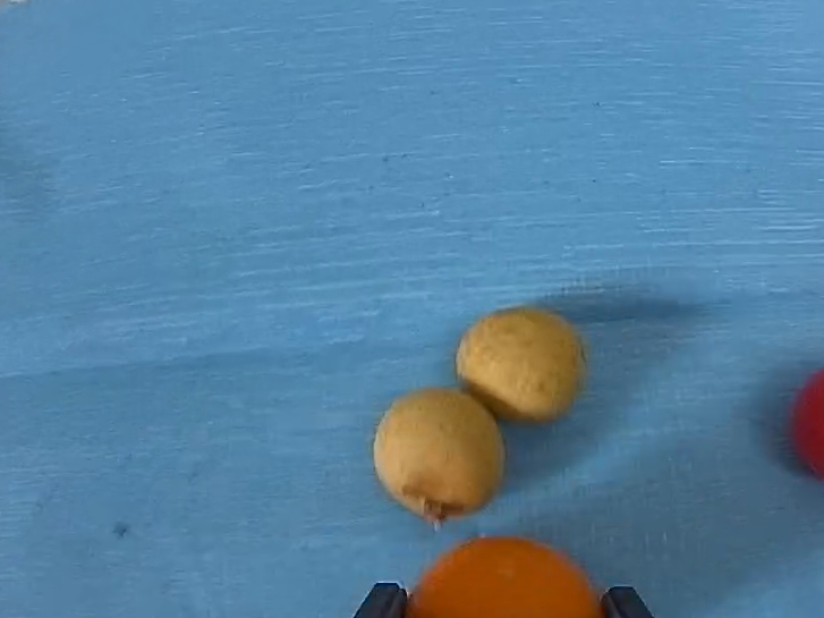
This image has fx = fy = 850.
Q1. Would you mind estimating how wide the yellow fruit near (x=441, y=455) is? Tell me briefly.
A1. About 2.5 centimetres.

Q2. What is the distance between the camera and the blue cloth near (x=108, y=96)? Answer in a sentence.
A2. It's roughly 19.5 centimetres from the lens.

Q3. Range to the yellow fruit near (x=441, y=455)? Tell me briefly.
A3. 16.1 centimetres, roughly.

